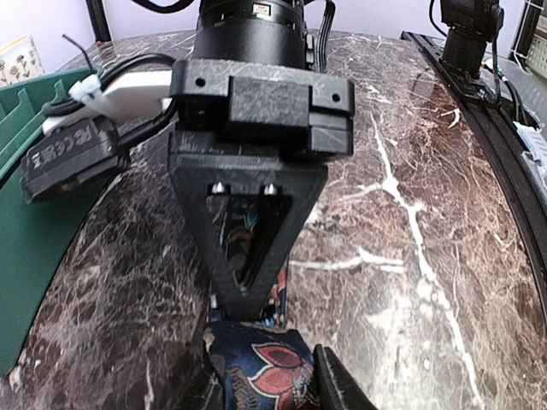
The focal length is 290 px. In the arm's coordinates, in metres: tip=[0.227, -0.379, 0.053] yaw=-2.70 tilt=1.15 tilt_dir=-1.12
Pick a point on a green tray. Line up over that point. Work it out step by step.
Green tray: at (37, 232)
Going straight down, the gripper lands at: (273, 361)
Gap right in the image ≈ -0.142 m
Gap up in the image ≈ 0.060 m
Image right, in the arm's axes = (cos(yaw), sin(yaw)) = (cos(-2.70), sin(-2.70)) = (-0.904, -0.427)
Image up, in the arm's axes = (-sin(yaw), cos(yaw)) = (0.427, -0.904)
Move = gap right · image right + gap up · image up = -0.142 · (-0.904, -0.427) + 0.060 · (0.427, -0.904) = (0.154, 0.006) m
New position = tip + move = (0.227, -0.379) + (0.154, 0.006) = (0.381, -0.373) m
Length of the move = √(0.154² + 0.006²) = 0.154 m
Lined up already (within 0.02 m)? 0.154 ≥ 0.02, so no
